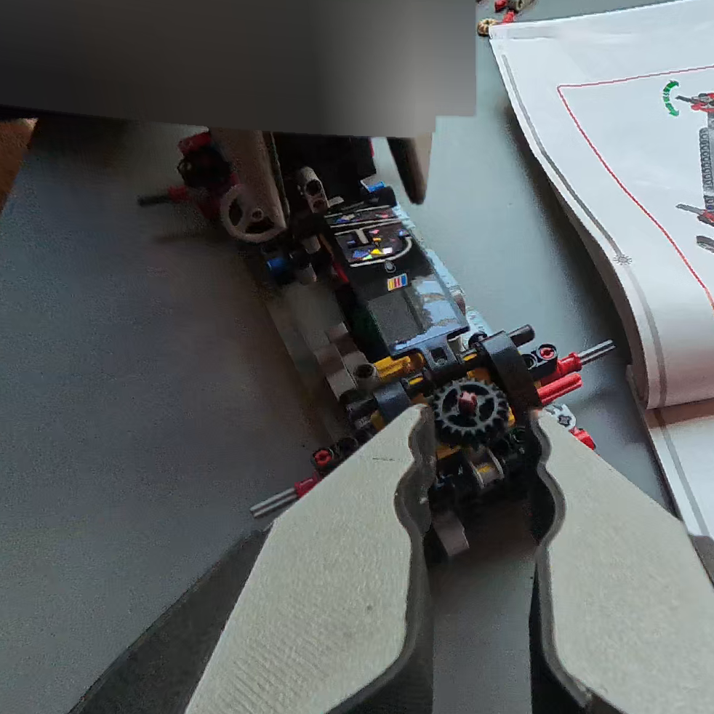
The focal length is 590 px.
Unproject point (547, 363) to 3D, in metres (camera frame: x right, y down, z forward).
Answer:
(0.058, 0.003, 0.172)

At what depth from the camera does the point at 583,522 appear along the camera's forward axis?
8.8 cm

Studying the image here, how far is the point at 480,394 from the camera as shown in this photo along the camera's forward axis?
153 mm

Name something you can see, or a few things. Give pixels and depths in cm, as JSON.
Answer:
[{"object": "grey worktop", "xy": [86, 456], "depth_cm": 23.5}, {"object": "black gear", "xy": [467, 408], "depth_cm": 14.9}]

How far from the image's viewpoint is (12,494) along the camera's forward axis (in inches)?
9.08

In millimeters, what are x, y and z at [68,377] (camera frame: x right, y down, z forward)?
(-108, 13, 262)

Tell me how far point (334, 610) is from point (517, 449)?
89mm

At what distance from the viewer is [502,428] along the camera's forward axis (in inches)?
5.78

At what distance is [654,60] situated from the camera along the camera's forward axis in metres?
0.310

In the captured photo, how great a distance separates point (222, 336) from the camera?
0.258 metres

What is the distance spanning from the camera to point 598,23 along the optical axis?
344mm

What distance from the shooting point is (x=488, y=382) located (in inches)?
6.44
